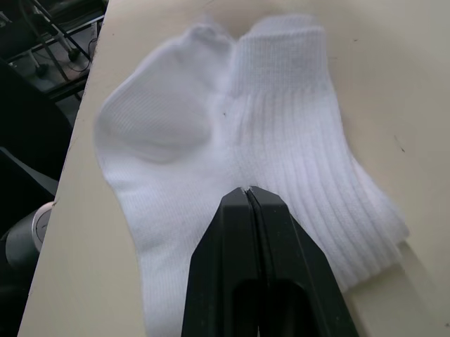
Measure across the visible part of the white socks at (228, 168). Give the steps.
Physical size ≈ 9.5 cm
Endpoints: (118, 200), (344, 135)
Apparent size = √((344 − 118)² + (200 − 135)²) = 235 px
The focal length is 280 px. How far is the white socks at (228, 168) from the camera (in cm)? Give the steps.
Depth = focal length × physical size / apparent size = 280 × 9.5 / 235 = 11.3 cm
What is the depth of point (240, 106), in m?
0.117
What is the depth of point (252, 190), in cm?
9.3
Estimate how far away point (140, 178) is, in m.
0.116
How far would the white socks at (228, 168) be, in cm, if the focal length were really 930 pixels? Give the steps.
Depth = focal length × physical size / apparent size = 930 × 9.5 / 235 = 37.6 cm
